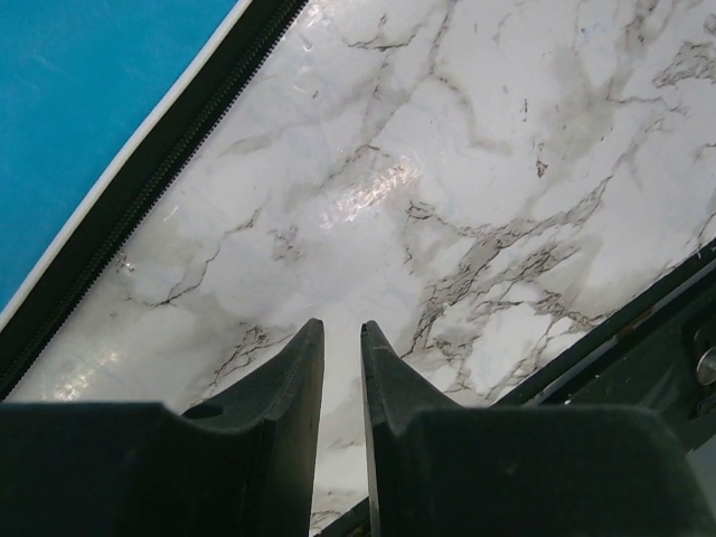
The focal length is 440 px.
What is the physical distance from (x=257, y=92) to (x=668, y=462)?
16.4cm

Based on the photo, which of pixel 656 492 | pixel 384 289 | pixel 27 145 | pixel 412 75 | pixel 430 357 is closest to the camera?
pixel 656 492

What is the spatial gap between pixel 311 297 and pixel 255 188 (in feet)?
0.17

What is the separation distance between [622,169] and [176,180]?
0.730ft

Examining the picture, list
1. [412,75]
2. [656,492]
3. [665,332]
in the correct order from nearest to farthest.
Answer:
1. [656,492]
2. [412,75]
3. [665,332]

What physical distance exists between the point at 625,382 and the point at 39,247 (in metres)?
0.33

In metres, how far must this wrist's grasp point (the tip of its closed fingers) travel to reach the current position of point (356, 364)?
0.06

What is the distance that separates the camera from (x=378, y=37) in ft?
0.56

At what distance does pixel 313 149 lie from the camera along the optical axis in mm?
174

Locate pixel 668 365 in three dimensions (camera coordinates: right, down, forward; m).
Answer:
(0.210, 0.062, 0.295)

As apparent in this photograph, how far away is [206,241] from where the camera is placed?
16.9cm

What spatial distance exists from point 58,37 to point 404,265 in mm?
150

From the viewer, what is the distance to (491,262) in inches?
8.65

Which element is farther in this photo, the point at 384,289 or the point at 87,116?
the point at 384,289

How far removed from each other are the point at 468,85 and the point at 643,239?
0.15 meters

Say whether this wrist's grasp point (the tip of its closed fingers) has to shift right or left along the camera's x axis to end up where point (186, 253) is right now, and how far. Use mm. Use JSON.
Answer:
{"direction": "left", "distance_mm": 61}

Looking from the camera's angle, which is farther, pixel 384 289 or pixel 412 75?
pixel 384 289

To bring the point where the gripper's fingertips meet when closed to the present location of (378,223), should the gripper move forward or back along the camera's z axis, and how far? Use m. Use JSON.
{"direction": "forward", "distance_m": 0.043}

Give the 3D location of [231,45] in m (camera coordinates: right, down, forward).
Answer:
(-0.045, -0.080, 0.152)

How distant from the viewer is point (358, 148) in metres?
0.18

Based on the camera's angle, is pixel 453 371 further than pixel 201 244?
Yes

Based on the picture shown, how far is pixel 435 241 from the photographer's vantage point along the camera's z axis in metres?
0.20

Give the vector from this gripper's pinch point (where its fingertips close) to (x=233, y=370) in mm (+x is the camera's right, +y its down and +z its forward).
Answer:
(-48, 23, 38)

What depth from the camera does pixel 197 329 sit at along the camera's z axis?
0.18 m

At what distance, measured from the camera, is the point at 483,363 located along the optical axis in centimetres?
23.6

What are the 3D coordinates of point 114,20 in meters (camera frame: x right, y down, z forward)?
(-0.078, -0.080, 0.137)

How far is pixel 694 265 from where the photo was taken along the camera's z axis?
277mm
